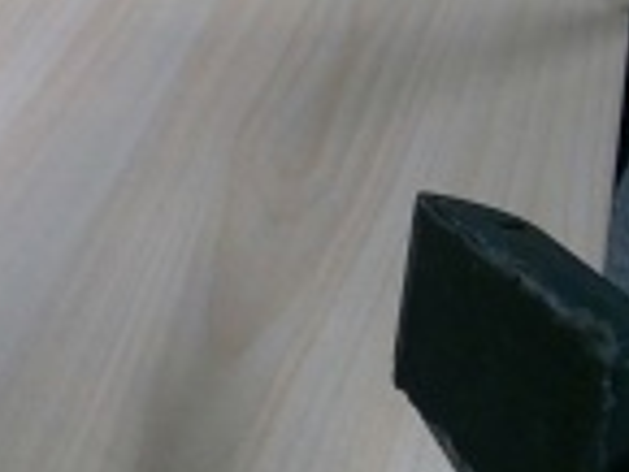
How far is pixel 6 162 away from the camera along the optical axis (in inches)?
7.98

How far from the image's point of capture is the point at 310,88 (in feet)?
0.788

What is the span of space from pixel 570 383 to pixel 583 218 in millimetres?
156

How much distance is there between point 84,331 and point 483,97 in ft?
0.402

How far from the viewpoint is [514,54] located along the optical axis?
26.5cm

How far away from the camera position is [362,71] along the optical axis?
0.248 meters

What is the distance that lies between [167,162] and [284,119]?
33mm

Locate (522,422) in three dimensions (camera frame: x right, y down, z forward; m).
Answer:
(0.017, 0.016, 0.088)

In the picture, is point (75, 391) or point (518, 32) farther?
point (518, 32)

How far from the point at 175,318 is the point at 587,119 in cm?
12.3

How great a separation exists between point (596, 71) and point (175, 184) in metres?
0.121

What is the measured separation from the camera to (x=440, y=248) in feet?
0.332

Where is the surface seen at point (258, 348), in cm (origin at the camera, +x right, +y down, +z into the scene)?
(-1.2, 2.2, 19.0)

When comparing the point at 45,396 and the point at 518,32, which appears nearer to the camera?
the point at 45,396

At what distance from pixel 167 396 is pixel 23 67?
0.095 m

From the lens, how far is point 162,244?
0.655 feet

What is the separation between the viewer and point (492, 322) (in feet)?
0.304

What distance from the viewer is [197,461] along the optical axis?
172 millimetres

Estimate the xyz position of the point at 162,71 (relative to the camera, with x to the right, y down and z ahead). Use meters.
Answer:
(-0.038, -0.041, 0.232)

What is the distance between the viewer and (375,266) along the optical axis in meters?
0.210
